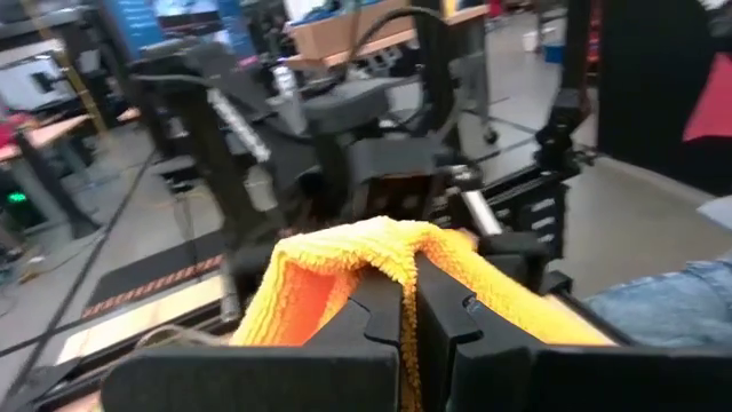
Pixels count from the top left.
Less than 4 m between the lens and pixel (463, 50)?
yes
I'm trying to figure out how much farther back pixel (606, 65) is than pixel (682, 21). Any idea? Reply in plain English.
0.42 m behind.
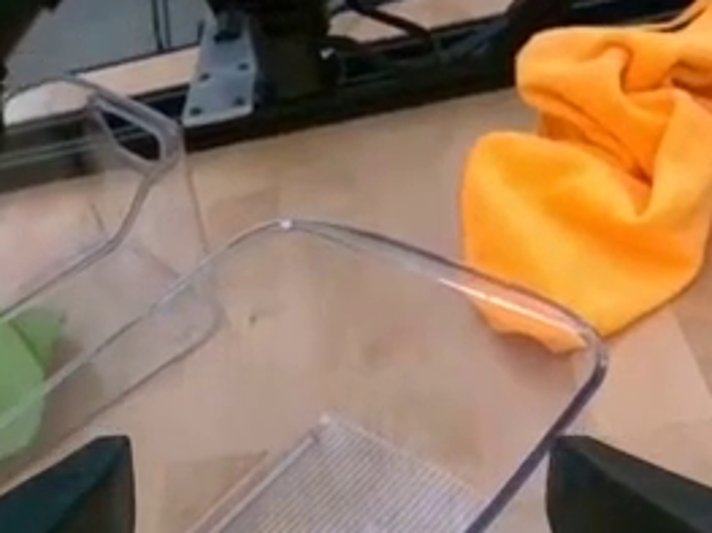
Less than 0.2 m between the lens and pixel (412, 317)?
no
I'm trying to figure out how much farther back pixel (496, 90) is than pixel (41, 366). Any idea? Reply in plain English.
0.19 m behind.
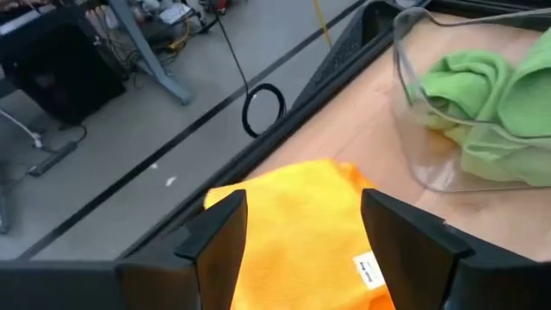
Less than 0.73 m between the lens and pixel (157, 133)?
no
